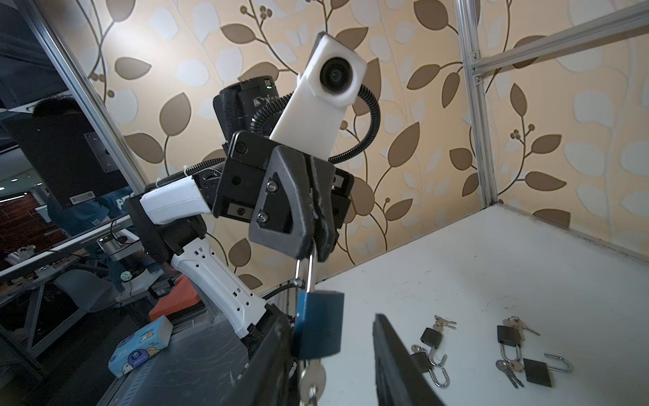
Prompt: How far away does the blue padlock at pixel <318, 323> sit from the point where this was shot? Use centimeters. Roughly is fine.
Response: 9 cm

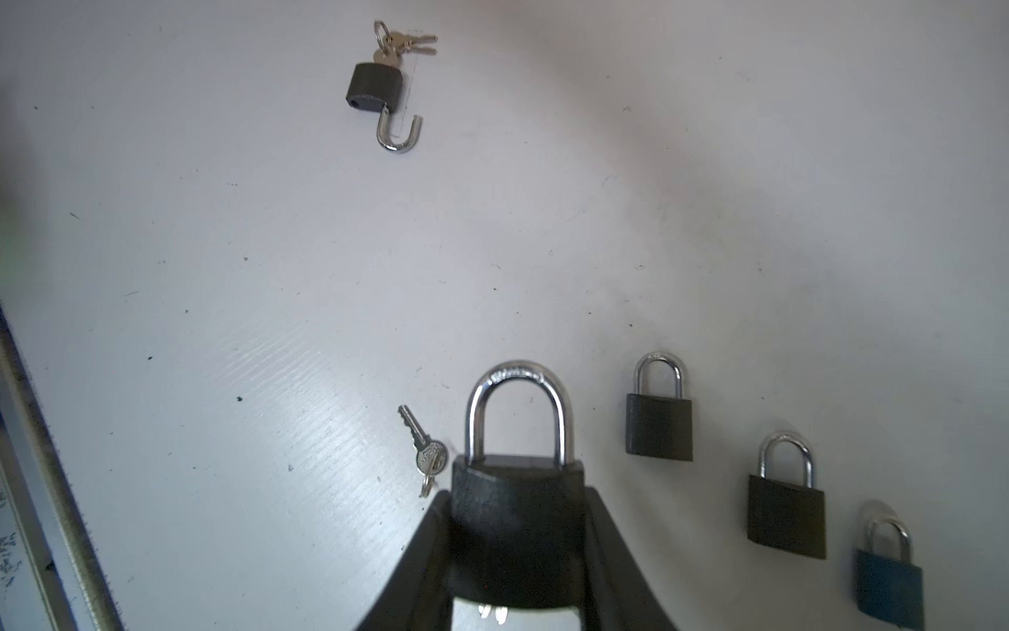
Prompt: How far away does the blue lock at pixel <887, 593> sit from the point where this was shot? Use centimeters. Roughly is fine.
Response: 16 cm

